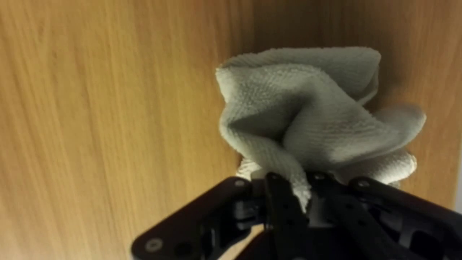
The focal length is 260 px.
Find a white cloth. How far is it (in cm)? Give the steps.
Pixel: (325, 119)
Opposite edges: (222, 135), (425, 120)
Size in the image = √((425 - 222)² + (135 - 120)²) = 204 px
Actual size ≈ 10.9 cm
Depth = focal length × actual size / size in the image = 260 × 10.9 / 204 = 13.9 cm
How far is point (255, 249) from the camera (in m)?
0.085
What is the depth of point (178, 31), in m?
0.157
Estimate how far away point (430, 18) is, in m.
0.156
